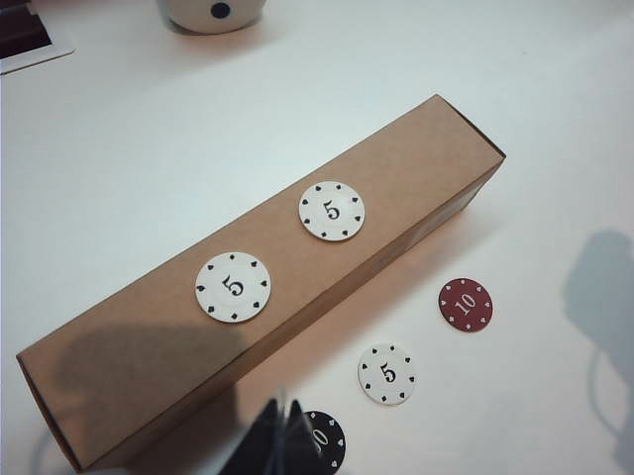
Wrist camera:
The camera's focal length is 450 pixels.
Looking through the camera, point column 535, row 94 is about 16 inches away.
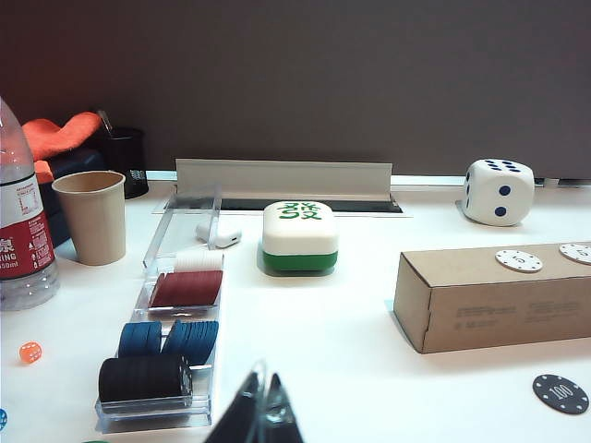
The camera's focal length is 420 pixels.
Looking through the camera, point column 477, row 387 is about 13 inches away.
